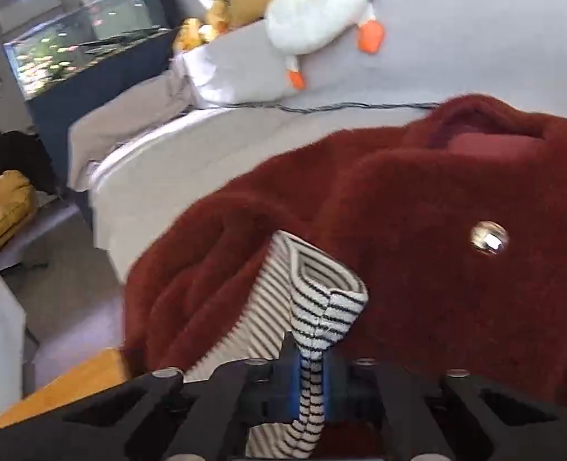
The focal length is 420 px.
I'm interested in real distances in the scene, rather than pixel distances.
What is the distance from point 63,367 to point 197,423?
1.451 metres

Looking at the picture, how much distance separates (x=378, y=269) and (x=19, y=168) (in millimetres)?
3571

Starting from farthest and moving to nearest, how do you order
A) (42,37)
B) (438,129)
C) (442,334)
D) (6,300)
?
(42,37), (6,300), (438,129), (442,334)

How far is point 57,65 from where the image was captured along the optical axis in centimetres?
188.1

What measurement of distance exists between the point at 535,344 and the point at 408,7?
0.728 metres

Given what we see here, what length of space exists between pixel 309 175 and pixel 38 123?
1.957 m

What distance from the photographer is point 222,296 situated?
1.031 feet

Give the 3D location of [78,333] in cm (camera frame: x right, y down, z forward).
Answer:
(-77.5, 37.6, 140.7)

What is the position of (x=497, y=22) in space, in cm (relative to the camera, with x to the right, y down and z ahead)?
(33.8, -34.0, 55.0)

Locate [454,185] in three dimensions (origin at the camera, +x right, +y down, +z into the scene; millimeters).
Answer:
(86, -23, 199)

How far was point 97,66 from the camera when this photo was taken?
1.901 metres

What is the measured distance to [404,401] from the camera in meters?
0.076

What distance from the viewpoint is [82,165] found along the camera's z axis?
179.4 centimetres

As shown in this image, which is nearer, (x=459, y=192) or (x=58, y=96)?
(x=459, y=192)

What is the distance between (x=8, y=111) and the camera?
461.3cm

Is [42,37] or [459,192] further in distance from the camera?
[42,37]

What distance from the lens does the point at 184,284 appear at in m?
0.385

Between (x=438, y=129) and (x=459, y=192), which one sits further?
(x=438, y=129)

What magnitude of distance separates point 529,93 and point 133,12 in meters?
2.181

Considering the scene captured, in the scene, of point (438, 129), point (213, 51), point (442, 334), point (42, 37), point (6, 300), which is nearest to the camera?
point (442, 334)

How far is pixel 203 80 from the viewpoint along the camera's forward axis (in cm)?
169.5

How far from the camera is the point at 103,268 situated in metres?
1.847

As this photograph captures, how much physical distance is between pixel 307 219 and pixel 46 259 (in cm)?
250.2
